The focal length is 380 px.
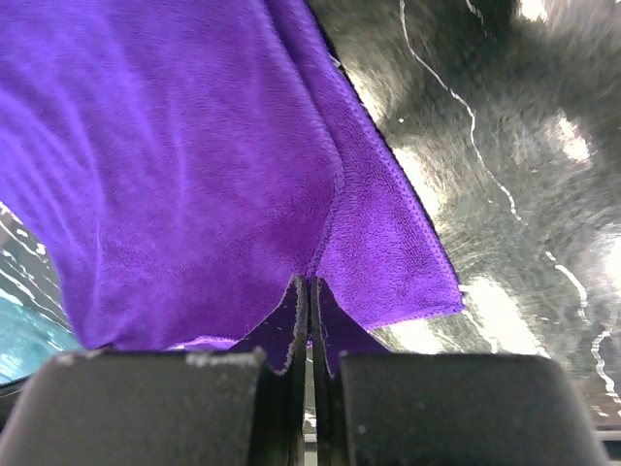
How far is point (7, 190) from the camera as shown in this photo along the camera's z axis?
28.5cm

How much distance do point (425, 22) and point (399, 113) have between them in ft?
0.12

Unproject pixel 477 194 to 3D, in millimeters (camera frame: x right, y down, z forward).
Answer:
(75, -20, 174)

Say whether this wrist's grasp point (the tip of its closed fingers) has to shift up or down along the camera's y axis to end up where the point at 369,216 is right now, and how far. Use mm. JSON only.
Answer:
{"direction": "up", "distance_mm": 30}

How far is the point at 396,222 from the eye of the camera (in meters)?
0.19

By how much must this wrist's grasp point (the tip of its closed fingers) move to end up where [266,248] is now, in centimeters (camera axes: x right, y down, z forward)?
(-2.7, -1.3, 7.5)

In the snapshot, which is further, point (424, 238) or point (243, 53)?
point (424, 238)

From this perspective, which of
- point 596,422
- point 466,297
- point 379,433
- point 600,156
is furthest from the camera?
point 596,422

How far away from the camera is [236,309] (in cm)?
25.9

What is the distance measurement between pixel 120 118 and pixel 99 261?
12.5cm

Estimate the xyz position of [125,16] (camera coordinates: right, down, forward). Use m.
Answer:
(-0.086, -0.100, 0.171)

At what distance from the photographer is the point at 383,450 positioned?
0.03m

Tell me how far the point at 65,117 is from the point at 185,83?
92 millimetres

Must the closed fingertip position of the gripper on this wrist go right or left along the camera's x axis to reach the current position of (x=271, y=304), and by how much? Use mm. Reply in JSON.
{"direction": "left", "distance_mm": 26}

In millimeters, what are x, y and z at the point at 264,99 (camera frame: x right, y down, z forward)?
(-23, -63, 174)

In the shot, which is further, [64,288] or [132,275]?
[64,288]

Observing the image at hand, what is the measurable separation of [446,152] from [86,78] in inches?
7.43

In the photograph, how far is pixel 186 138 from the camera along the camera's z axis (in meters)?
0.20

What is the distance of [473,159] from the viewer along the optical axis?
0.541ft

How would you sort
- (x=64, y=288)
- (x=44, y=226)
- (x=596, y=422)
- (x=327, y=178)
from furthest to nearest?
(x=64, y=288) → (x=44, y=226) → (x=596, y=422) → (x=327, y=178)

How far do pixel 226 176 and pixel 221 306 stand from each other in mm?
101

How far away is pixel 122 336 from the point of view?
31.1cm

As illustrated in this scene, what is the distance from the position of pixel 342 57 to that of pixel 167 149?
110 mm

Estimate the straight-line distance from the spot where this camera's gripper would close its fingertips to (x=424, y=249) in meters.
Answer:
0.08

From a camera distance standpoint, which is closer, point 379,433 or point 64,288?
point 379,433

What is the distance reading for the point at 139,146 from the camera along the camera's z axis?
216 millimetres

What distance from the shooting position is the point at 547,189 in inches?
6.38
